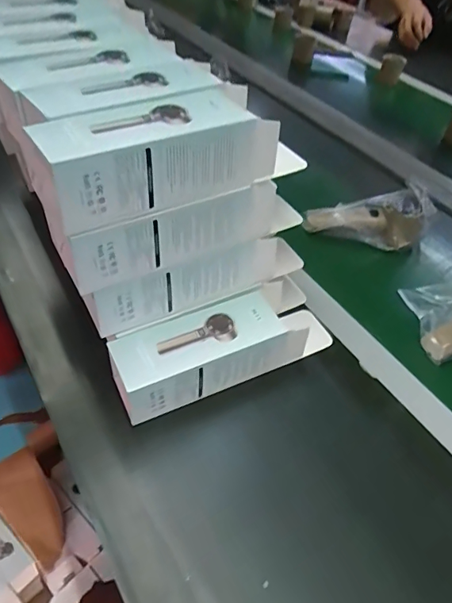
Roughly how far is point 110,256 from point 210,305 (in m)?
0.13

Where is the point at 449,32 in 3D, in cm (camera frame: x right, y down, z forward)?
(76.2, -91.7, 157.1)

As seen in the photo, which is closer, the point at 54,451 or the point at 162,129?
the point at 162,129

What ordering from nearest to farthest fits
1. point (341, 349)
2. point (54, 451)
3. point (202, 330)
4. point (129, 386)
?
point (129, 386), point (202, 330), point (341, 349), point (54, 451)

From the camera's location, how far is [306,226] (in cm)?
64.7

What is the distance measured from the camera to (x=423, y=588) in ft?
1.26

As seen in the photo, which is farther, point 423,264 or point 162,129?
point 423,264

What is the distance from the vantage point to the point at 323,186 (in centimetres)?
88.0

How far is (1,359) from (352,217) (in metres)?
1.09

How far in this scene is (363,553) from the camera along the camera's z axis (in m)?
0.41

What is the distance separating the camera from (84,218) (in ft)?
1.06

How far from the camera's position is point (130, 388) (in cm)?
38.7

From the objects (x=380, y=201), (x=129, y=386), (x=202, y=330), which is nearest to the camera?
(x=129, y=386)

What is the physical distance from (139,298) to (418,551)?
0.33 metres

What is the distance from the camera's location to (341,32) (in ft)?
4.84

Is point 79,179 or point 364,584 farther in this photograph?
point 364,584

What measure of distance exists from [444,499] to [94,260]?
1.201ft

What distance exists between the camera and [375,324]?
25.28 inches

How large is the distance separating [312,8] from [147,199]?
1.46 meters

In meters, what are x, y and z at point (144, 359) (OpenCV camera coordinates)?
(-0.072, 0.052, 0.408)

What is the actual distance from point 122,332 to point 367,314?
369 mm

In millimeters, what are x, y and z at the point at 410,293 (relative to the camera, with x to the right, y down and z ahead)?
(225, -10, 562)

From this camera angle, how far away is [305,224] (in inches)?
25.44
